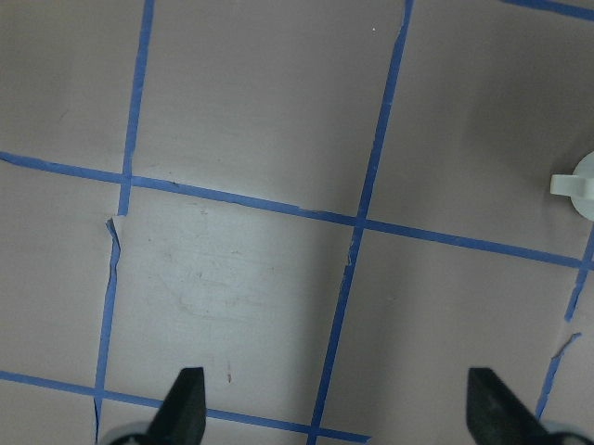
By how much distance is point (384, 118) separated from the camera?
1.388 feet

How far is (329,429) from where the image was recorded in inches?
18.74

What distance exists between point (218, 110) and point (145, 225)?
5.45 inches

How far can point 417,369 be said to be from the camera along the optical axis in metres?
0.47

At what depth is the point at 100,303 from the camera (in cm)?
45.3

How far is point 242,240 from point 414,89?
0.744 ft

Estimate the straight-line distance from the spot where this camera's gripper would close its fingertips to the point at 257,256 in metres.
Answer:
0.29

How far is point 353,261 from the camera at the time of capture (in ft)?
1.46

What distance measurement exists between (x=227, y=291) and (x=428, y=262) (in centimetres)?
21.1

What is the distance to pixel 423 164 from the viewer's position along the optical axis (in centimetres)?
43.0

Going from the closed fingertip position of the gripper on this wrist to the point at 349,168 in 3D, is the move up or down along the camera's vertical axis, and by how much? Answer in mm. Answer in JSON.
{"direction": "up", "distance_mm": 114}

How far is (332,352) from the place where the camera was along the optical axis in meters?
0.46

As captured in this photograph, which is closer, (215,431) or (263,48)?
(263,48)

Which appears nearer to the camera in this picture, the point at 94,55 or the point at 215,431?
the point at 94,55

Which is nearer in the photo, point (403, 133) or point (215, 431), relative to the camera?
point (403, 133)

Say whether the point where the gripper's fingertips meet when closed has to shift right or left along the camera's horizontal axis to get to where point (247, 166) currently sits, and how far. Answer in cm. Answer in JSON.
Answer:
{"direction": "left", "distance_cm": 6.5}

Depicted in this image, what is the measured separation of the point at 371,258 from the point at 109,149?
0.28 m

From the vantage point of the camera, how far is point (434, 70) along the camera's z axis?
1.364 feet

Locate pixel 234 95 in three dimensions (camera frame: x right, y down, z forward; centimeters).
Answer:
(-6.4, -12.6, 41.9)

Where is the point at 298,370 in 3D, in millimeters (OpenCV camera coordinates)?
(-1, 158, 465)

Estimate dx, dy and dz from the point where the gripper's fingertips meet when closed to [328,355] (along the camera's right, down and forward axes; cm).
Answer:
(1.8, 8.4, 30.2)

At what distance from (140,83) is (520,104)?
0.37 metres

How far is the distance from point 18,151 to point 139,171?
122 millimetres

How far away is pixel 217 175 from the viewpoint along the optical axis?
43.2 cm

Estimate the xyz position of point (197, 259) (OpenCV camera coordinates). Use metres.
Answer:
(-0.106, 0.036, 0.445)
